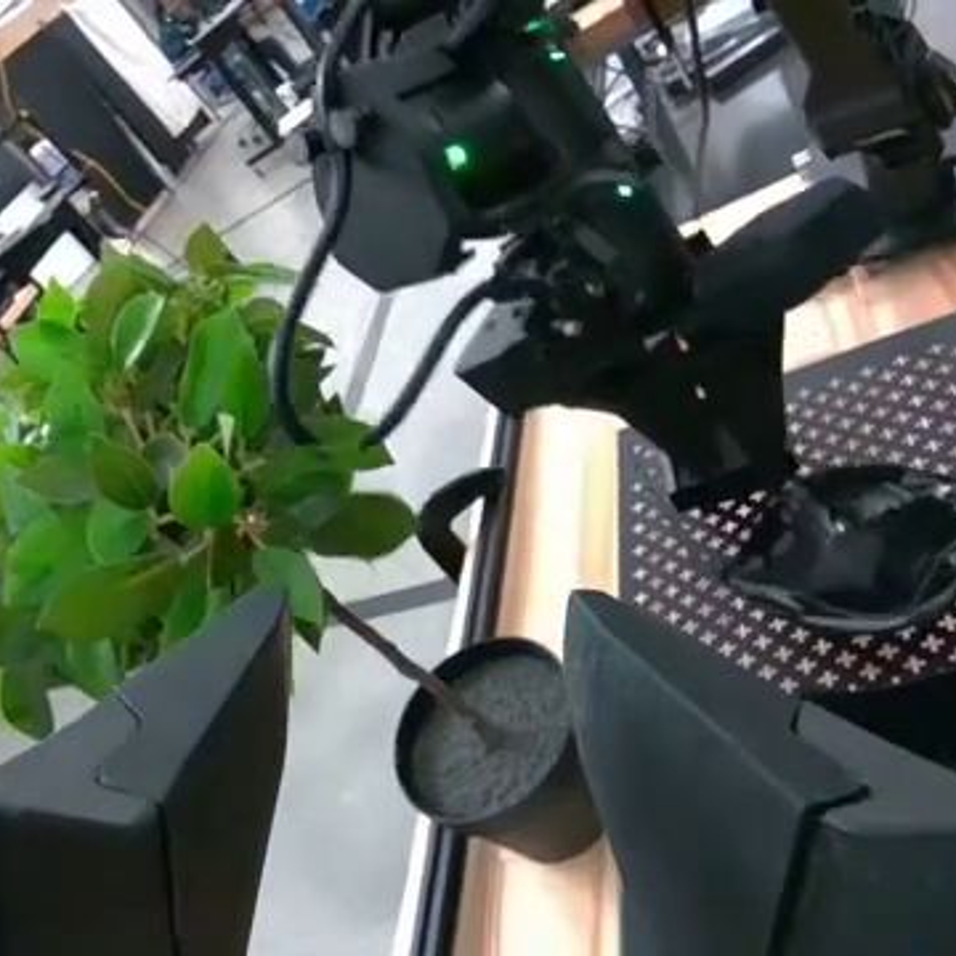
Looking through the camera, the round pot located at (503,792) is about 48.2 cm away.
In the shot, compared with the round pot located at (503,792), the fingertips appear higher.
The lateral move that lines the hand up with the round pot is 6.7 cm to the right.
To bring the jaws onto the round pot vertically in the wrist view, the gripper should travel 27.2 cm down.
